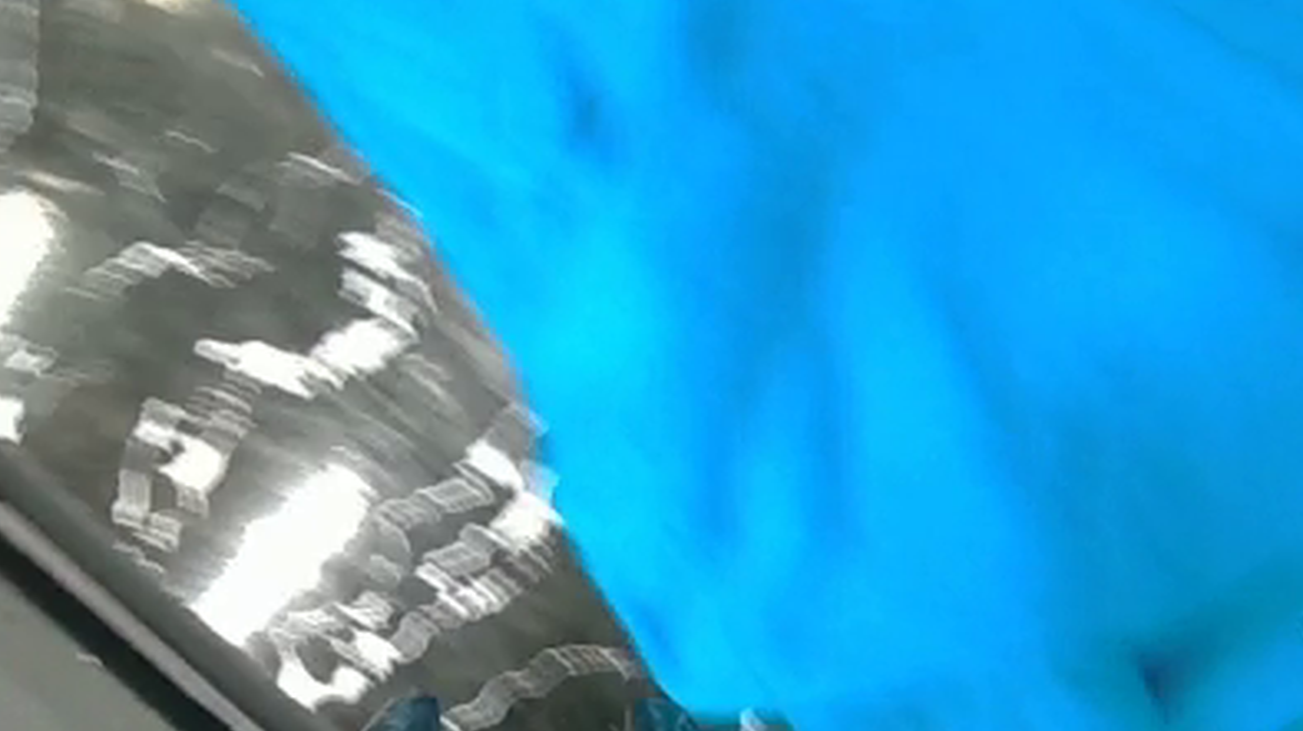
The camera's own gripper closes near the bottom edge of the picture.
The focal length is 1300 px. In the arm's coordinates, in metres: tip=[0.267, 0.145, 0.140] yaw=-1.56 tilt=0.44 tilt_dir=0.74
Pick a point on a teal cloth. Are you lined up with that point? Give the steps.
Teal cloth: pixel (1003, 183)
Where the gripper would land: (728, 321)
Error right in the image ≈ 0.046 m
Error up in the image ≈ 0.032 m
Image right, in the arm's axes = (cos(yaw), sin(yaw)) = (cos(-1.56), sin(-1.56)) = (0.011, -1.000)
Image up, in the arm's axes = (-sin(yaw), cos(yaw)) = (1.000, 0.011)
Move = error right × image right + error up × image up = 0.046 × (0.011, -1.000) + 0.032 × (1.000, 0.011) = (0.033, -0.046) m
New position = tip + move = (0.267, 0.145) + (0.033, -0.046) = (0.300, 0.099) m
Length of the move = √(0.033² + (-0.046)²) = 0.057 m
Lined up (within 0.02 m)? 0.057 ≥ 0.02, so no
